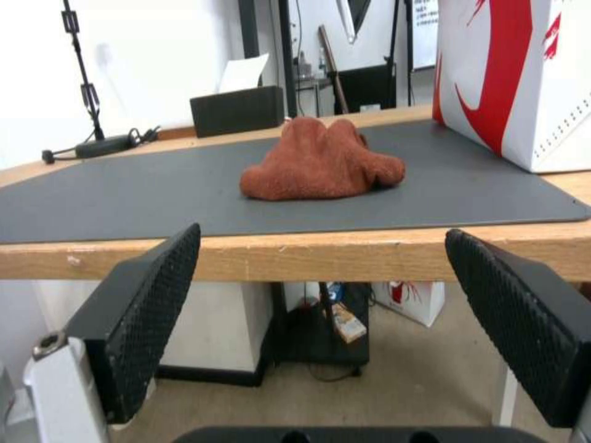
What's the extra depth of point 485,385 beyond point 42,223? The difference in camera distance, point 485,385 minus point 42,223, is 27.6 inches.
What's the extra depth of point 298,375 beyond point 532,218? The difference in camera distance, point 298,375 minus point 532,218, is 38.6 inches.
What's the extra depth of point 303,302 beyond the rust-red towel @ 320,163? The difference in camera distance, point 303,302 minus the rust-red towel @ 320,163, is 39.8 inches.
What's the distance to point 324,227 from the camera position? The camera sees point 324,227 at a depth of 8.4 inches.
